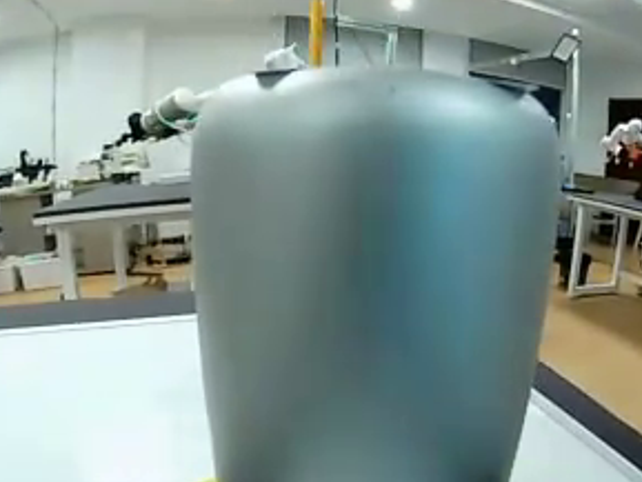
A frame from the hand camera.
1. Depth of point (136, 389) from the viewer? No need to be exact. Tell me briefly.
Somewhere near 35 centimeters.
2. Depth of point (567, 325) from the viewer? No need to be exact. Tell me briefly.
Somewhere near 253 centimeters.
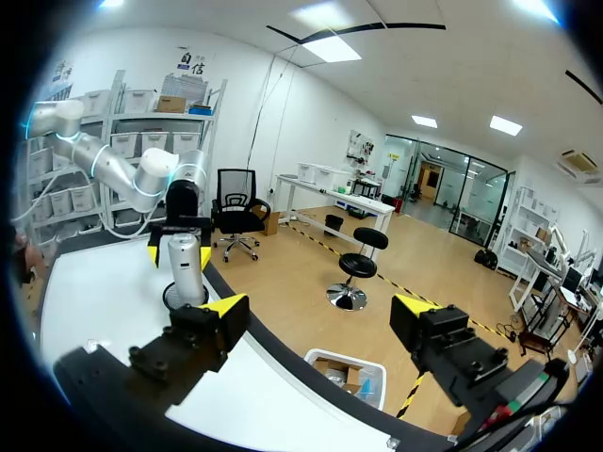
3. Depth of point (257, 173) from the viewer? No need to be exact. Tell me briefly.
Somewhere near 286 centimeters.
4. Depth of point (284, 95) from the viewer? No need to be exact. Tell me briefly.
Somewhere near 265 centimeters.
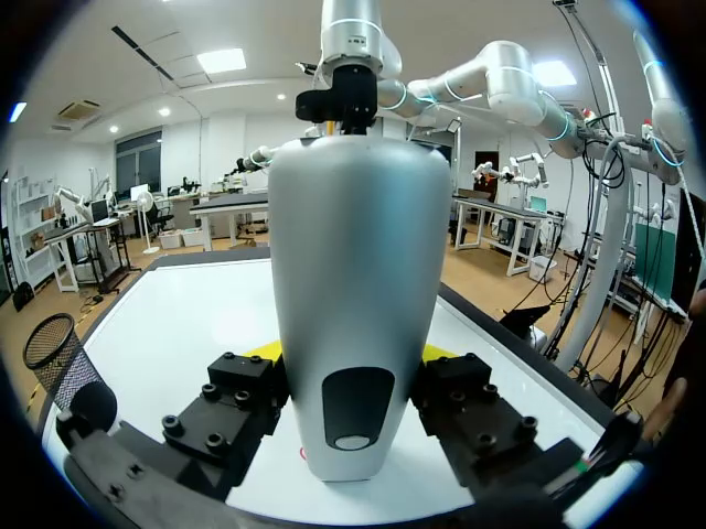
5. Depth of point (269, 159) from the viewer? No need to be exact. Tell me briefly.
Somewhere near 147 centimeters.
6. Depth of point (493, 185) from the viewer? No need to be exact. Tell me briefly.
Somewhere near 515 centimeters.
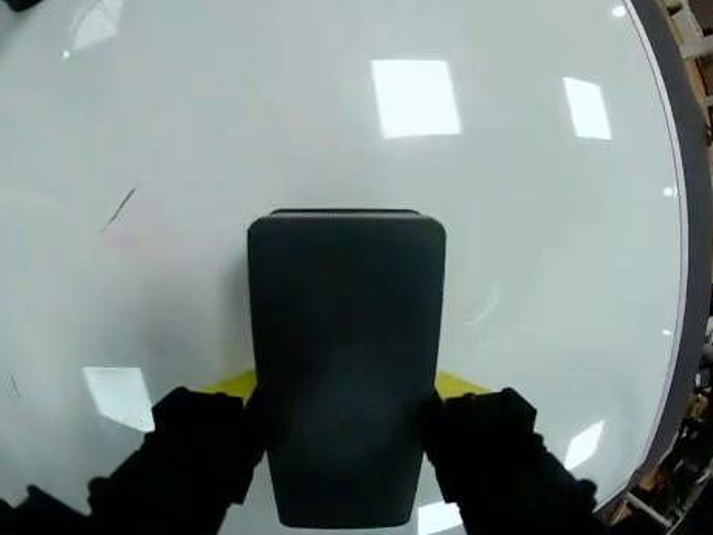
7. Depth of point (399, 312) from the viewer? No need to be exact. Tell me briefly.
Somewhere near 8 centimeters.
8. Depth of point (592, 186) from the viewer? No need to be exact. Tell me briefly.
Somewhere near 13 centimeters.
